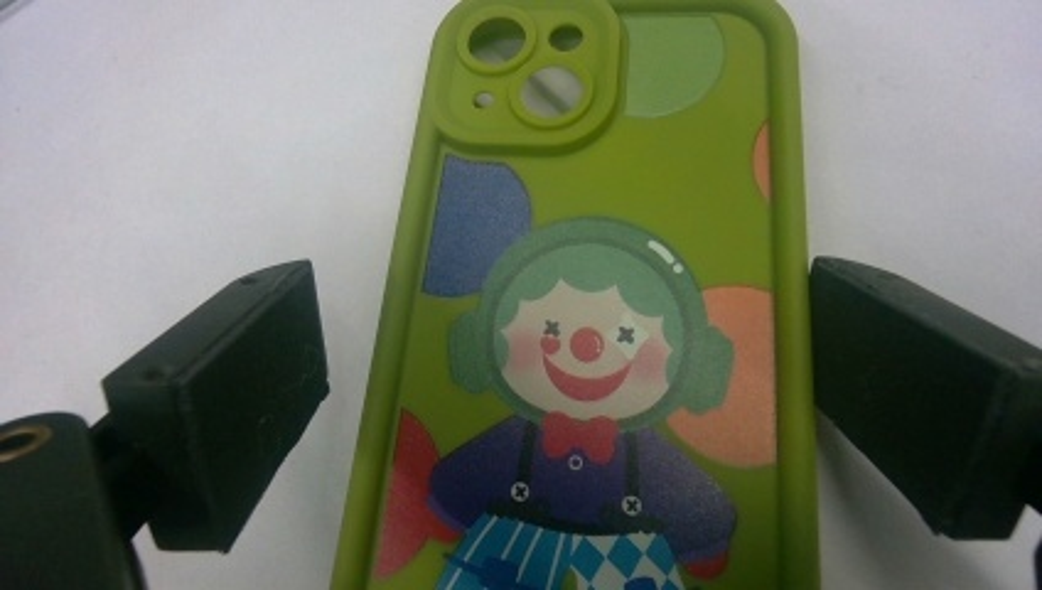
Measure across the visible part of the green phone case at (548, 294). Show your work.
Real size ≈ 7.4 cm
Opposite edges: (387, 294), (804, 294)
Apparent size = 804 − 387 = 417 px
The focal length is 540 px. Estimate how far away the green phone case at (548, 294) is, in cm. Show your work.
Distance from the camera = focal length × real size ÷ apparent size = 540 × 7.4 ÷ 417 = 9.6 cm
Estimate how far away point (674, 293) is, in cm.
9.7
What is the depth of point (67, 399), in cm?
11.4
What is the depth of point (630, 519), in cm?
8.7
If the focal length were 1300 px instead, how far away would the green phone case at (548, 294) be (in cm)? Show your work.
Distance from the camera = focal length × real size ÷ apparent size = 1300 × 7.4 ÷ 417 = 23.1 cm
